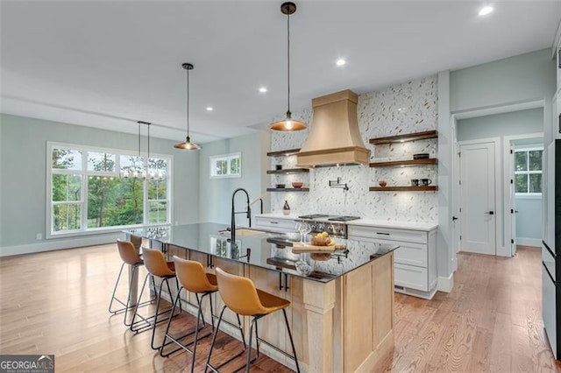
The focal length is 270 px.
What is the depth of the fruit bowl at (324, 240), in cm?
230.1
